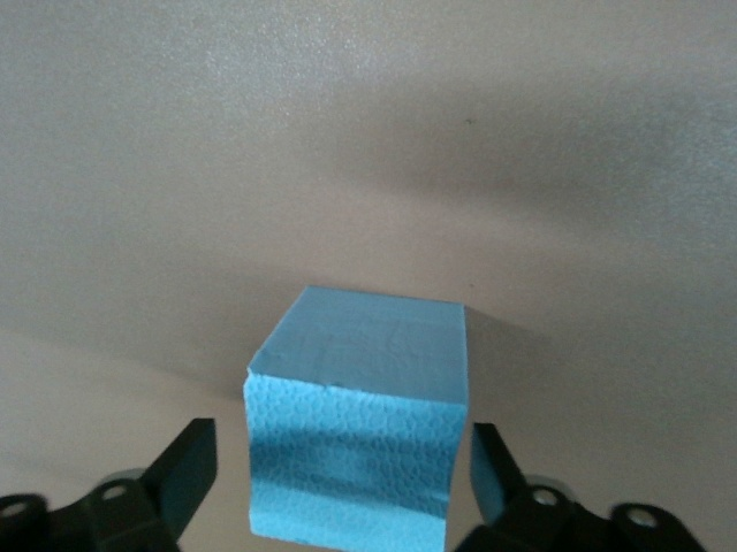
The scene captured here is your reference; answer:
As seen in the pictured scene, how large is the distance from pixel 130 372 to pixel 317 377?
0.118 metres

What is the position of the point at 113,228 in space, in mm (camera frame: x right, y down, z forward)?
(-95, -19, 164)

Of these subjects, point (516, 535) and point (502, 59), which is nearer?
point (516, 535)

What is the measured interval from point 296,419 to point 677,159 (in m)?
0.129

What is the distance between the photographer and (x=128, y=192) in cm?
15.7

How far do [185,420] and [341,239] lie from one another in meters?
0.110

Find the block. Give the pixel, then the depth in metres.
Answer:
(358,381), 0.111 metres

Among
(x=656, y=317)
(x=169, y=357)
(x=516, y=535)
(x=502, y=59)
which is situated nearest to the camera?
(x=516, y=535)

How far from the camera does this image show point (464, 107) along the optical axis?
131 millimetres

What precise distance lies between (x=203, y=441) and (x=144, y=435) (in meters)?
0.080

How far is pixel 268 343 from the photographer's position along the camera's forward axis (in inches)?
4.85

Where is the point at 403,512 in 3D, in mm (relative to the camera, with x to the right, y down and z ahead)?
(8, 62, 118)

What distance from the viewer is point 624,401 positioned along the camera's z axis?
0.158 meters

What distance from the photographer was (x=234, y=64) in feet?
0.448

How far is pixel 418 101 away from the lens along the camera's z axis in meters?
0.132

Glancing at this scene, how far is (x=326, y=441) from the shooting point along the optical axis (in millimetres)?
114

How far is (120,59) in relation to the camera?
141mm

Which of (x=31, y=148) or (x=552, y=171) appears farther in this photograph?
(x=31, y=148)
